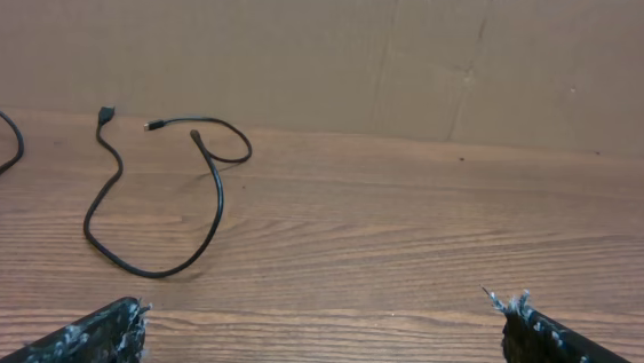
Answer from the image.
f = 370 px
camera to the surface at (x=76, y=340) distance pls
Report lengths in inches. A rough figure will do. 3in from the camera.
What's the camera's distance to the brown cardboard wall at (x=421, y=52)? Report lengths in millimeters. Estimated at 581mm.
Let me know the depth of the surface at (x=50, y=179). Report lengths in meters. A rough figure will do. Its depth is about 0.42m.
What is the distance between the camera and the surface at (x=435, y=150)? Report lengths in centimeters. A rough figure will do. Maybe 61cm.
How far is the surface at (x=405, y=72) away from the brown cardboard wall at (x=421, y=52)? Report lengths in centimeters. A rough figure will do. Somewhere around 4cm.
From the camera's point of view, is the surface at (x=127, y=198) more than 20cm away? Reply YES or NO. YES.
